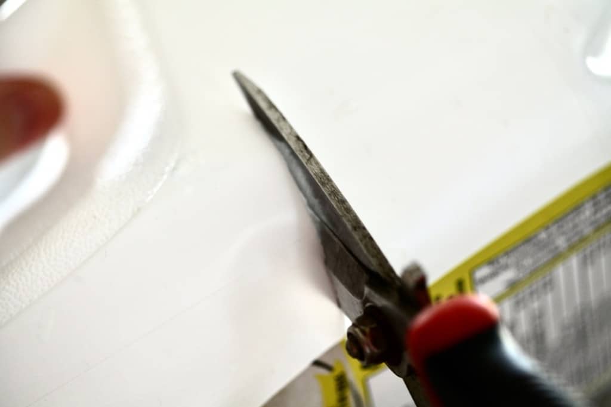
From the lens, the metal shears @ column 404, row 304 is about 25.3 cm away.
